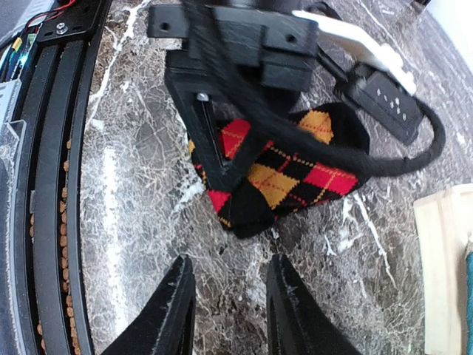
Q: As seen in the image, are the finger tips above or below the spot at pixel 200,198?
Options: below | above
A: below
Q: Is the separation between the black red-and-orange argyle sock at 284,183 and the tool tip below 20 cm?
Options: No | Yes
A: Yes
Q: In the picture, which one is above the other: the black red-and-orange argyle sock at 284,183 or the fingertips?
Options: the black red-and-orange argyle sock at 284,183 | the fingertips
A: the black red-and-orange argyle sock at 284,183
